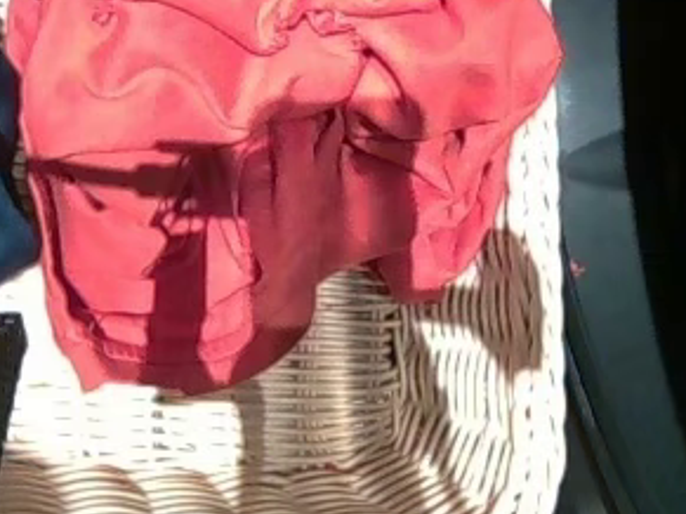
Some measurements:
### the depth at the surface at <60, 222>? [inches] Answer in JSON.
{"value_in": 11.1}

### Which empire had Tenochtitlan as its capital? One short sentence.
Tenochtitlan was the capital of the Aztec Empire.

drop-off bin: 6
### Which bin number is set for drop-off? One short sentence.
The drop-off bin is number 6.

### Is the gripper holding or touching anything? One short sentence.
No, I can't see the gripper clearly holding or touching anything.

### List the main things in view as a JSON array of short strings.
["coral-red fabric item", "woven wicker basket", "dark blue item at left edge", "dark grey surface at right"]

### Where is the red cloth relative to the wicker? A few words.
In the wicker basket

